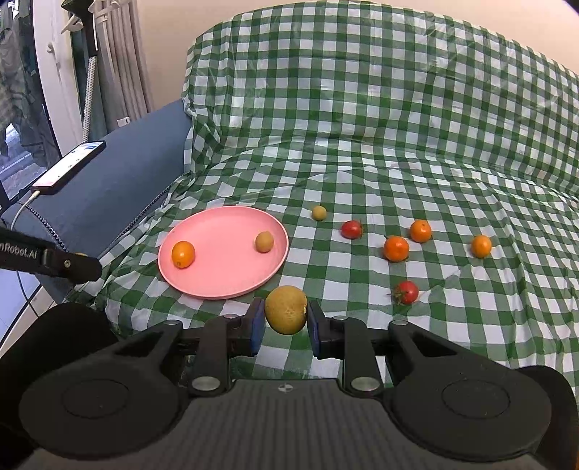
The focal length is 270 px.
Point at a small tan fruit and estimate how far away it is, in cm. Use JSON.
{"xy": [319, 212], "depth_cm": 48.4}
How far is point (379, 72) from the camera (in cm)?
58.0
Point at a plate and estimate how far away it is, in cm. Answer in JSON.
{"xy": [224, 278], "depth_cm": 38.0}
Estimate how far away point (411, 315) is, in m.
0.31
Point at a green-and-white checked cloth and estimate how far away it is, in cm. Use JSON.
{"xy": [362, 163], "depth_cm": 63.6}
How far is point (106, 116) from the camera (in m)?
0.75
